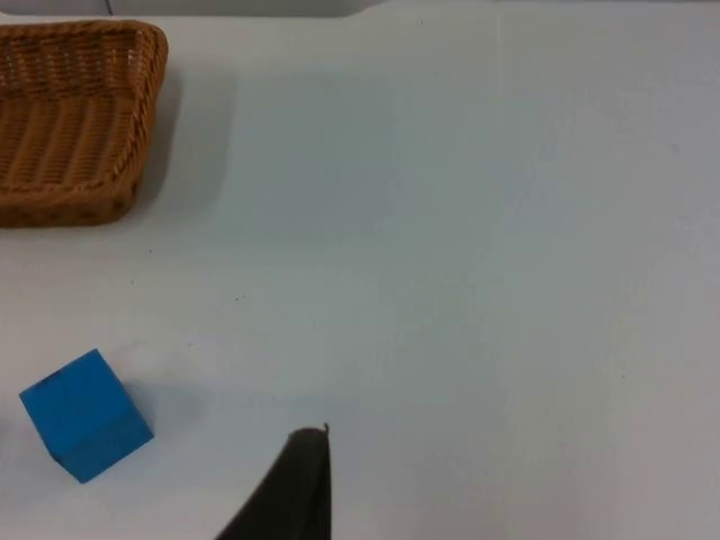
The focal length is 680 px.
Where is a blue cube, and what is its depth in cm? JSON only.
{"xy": [83, 414], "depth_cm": 39.0}
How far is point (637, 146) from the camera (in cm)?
56.1
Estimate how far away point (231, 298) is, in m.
0.49
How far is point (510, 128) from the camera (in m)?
0.58
